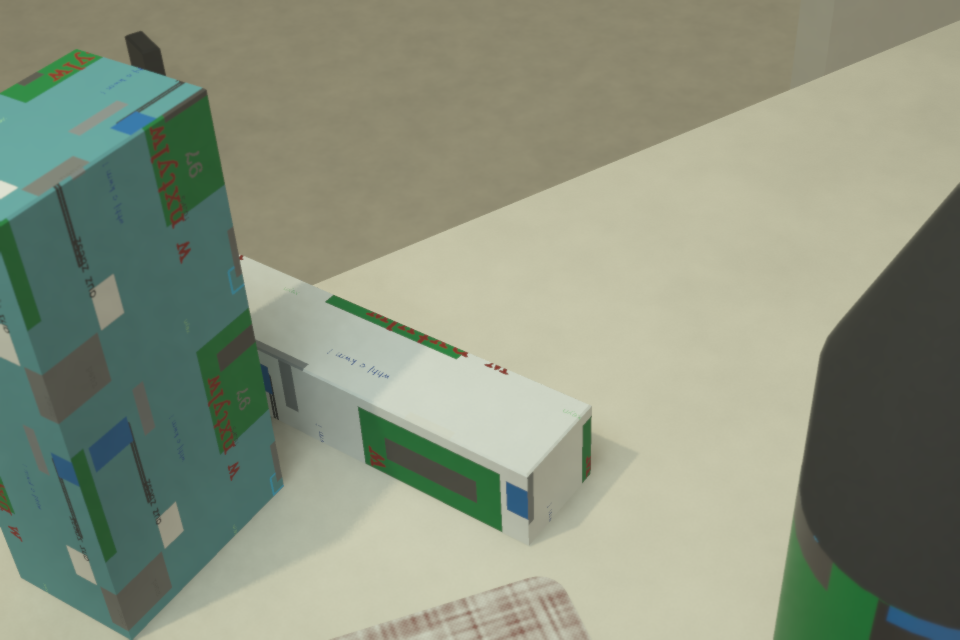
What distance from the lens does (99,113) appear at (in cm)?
40.2

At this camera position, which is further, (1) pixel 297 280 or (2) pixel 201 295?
(1) pixel 297 280

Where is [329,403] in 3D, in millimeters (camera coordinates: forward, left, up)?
(526, 60, -33)

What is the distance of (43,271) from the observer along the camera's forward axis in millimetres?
377

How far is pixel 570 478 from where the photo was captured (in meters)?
0.509

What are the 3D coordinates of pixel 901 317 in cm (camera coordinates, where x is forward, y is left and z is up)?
(26.5, -8.5, 0.1)

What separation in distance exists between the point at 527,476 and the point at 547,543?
0.127 feet

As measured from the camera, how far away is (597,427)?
1.794ft

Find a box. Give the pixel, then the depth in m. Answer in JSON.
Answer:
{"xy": [417, 405], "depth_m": 0.505}

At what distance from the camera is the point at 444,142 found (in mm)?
2453

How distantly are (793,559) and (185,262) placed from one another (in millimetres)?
219

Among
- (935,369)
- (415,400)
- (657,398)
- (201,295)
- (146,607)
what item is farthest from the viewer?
(657,398)

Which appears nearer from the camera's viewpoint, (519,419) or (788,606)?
(788,606)

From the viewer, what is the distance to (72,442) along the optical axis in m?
0.411

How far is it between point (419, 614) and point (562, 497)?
7.4cm

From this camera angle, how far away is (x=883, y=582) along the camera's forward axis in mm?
284

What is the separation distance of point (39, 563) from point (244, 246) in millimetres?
1773

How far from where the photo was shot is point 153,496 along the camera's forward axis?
17.93 inches
